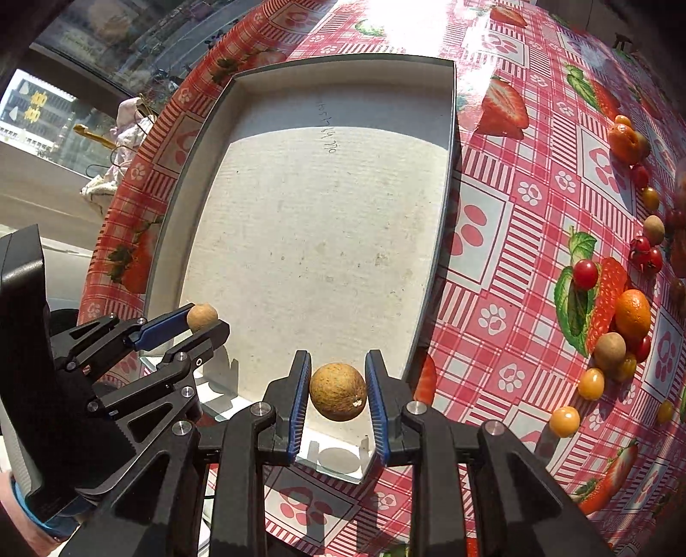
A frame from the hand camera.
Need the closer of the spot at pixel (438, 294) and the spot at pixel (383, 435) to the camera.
The spot at pixel (383, 435), it seems.
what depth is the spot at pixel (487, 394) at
About 0.137 m from the camera.
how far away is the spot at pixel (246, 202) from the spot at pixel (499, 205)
0.189 m or so.
